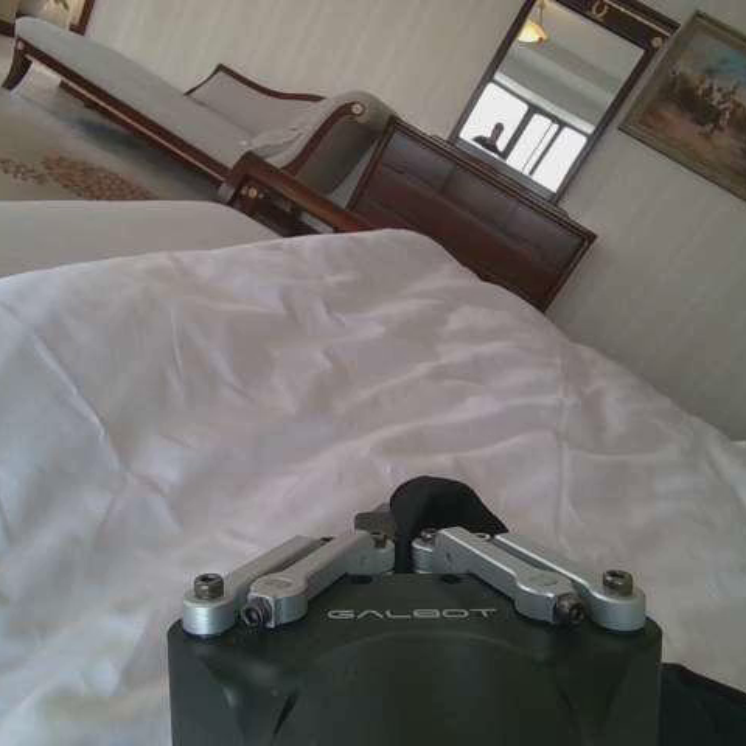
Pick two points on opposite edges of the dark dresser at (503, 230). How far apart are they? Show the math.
True span ≈ 111.0 cm
Opposite edges: (370, 163), (575, 267)
Span in pixels = √((575 − 370)² + (267 − 163)²) = 230 px
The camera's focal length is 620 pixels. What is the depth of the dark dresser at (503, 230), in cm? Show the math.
Depth = focal length × true span ÷ span in pixels = 620 × 111.0 ÷ 230 = 299.2 cm
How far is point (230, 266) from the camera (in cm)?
62.2
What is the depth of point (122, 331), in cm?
39.3
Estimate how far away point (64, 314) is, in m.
0.363
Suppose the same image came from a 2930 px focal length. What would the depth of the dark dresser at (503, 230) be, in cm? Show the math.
Depth = focal length × true span ÷ span in pixels = 2930 × 111.0 ÷ 230 = 1414.0 cm
